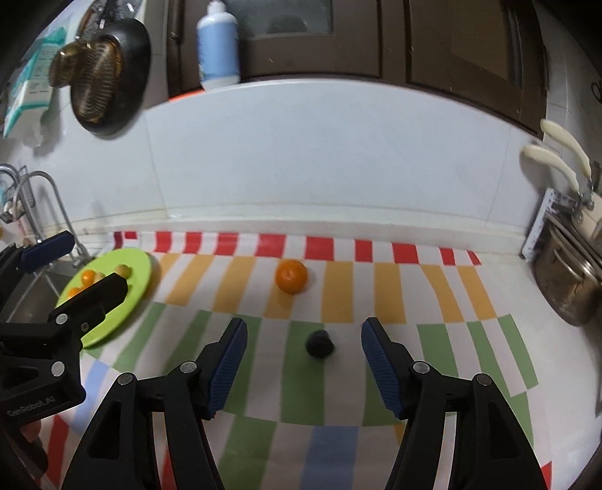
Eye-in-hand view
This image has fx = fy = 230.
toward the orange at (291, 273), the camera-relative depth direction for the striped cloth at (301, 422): farther
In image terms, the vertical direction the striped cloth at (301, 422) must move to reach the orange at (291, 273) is up.
